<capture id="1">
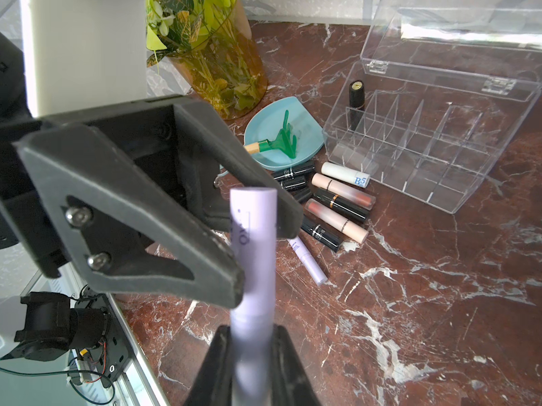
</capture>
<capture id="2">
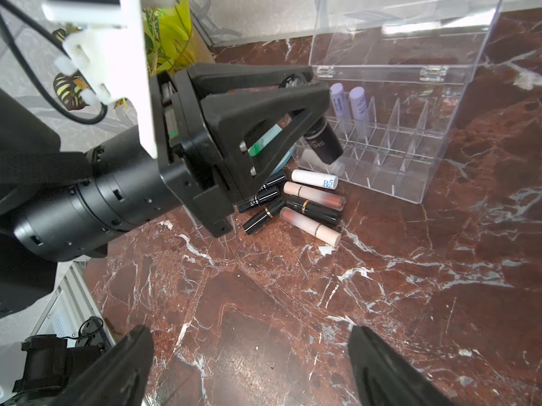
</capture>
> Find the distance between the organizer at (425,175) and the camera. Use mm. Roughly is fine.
304
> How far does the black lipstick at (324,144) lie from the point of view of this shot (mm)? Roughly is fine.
181
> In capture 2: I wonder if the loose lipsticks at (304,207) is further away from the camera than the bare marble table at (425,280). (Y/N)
Y
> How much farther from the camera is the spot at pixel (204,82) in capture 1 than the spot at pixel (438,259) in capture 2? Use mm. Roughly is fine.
187
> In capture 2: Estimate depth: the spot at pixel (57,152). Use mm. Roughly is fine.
113
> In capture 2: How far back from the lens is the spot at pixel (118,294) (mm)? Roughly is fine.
473
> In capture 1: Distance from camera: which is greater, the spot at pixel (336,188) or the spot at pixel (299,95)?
spot at pixel (299,95)
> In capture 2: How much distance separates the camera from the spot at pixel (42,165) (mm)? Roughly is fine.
103
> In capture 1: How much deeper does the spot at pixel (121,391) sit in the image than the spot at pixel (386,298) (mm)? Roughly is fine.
66
